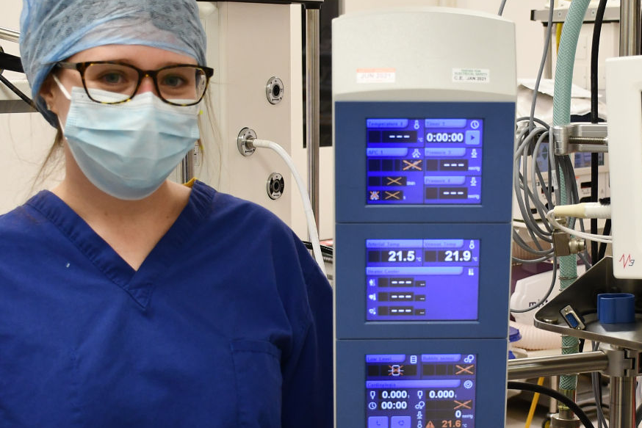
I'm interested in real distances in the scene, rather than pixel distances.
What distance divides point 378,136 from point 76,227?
0.38 meters

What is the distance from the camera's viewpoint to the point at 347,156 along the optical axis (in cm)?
105

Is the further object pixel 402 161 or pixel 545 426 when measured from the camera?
pixel 545 426

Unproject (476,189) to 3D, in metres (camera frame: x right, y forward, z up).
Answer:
(0.18, 1.05, 0.03)

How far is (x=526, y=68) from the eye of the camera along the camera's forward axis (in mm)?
4382

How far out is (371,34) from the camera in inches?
40.5

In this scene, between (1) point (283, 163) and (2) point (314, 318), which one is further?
(1) point (283, 163)

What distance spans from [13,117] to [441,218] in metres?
2.89

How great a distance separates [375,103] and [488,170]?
155 mm

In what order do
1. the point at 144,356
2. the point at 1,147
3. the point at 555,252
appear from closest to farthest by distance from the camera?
the point at 144,356 → the point at 555,252 → the point at 1,147

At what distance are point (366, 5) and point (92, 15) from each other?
11.2 ft

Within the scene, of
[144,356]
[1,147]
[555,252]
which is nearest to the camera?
[144,356]

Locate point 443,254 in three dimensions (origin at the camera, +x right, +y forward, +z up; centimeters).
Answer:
(15, 106, -5)

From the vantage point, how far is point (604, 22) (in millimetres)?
2196

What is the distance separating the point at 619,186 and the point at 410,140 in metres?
0.52

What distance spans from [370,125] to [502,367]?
1.10ft

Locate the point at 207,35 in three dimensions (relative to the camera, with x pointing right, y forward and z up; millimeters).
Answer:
(-202, 1647, 321)

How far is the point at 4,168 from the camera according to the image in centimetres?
364

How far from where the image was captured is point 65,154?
1.13 metres

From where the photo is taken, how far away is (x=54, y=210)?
1.12 m

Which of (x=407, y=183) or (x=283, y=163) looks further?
(x=283, y=163)

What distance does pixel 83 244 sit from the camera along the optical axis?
110cm

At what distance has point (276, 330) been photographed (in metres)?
1.11
